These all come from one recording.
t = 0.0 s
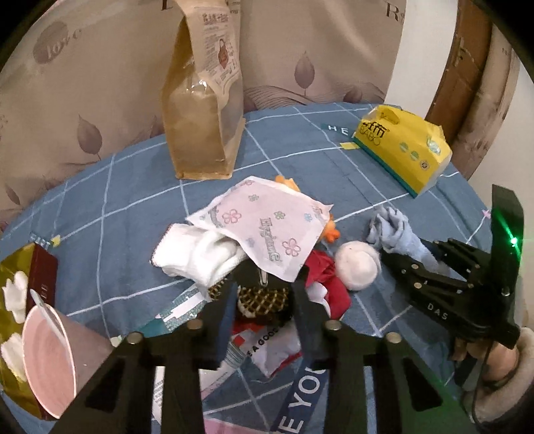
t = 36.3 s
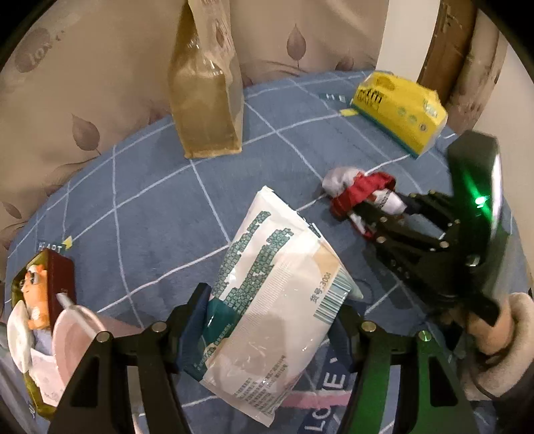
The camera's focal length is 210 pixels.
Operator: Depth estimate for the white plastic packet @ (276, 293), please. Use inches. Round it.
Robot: 4
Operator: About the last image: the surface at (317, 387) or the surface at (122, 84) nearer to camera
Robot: surface at (317, 387)
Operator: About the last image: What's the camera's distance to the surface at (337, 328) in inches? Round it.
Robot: 3
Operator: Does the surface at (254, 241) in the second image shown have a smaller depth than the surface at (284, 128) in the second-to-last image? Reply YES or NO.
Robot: YES
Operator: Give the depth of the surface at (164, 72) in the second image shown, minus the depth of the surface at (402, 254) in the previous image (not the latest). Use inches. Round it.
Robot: 3
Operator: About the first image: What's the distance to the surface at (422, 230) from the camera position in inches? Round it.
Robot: 9
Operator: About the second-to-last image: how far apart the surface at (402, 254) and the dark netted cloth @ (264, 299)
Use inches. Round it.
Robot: 6
